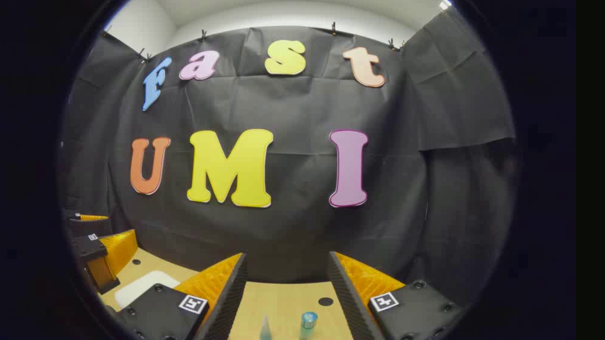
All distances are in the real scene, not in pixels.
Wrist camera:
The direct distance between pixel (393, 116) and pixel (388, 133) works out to 10.2 centimetres.
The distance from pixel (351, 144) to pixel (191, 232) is 75.9 centimetres.
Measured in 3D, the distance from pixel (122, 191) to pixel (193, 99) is 63.7 centimetres.
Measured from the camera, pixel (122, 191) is 67.4 centimetres away.
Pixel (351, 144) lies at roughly 73.4 centimetres from the camera.
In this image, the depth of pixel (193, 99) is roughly 71.0 centimetres.
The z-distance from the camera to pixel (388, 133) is 76.6 centimetres.
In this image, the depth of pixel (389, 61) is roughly 79.2 centimetres.
